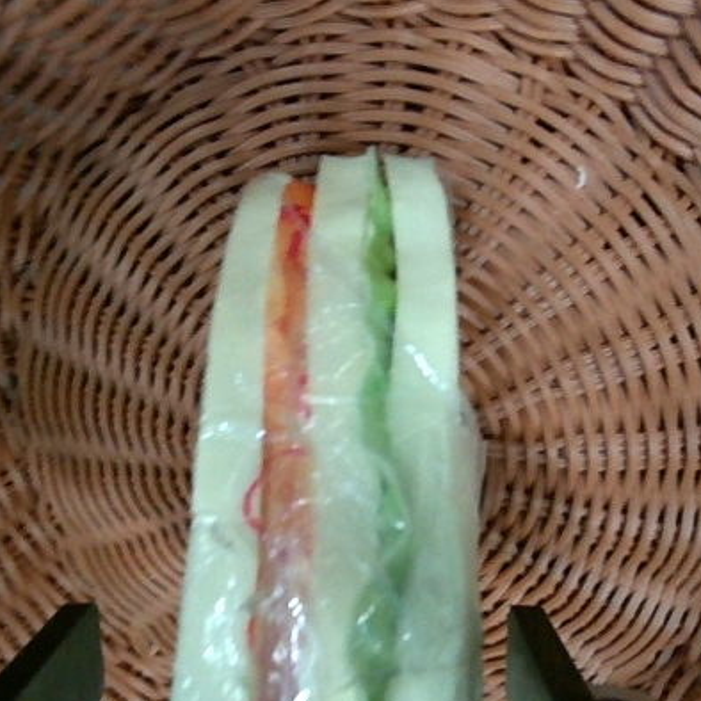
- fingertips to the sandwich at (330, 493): 5.7 centimetres
